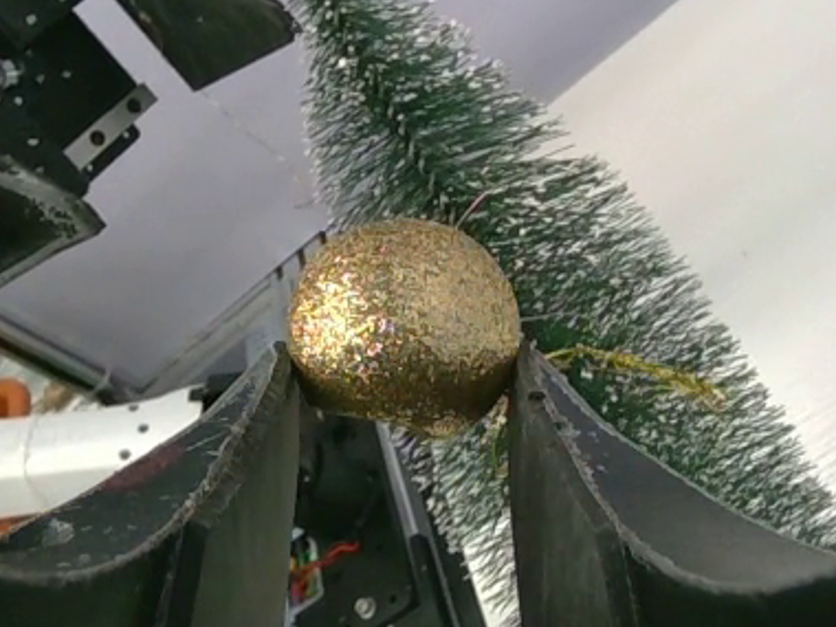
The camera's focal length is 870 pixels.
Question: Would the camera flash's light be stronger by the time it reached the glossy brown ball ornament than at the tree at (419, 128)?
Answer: yes

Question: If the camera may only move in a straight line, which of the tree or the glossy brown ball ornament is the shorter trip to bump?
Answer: the glossy brown ball ornament

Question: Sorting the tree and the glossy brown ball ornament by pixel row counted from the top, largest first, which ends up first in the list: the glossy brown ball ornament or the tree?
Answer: the glossy brown ball ornament

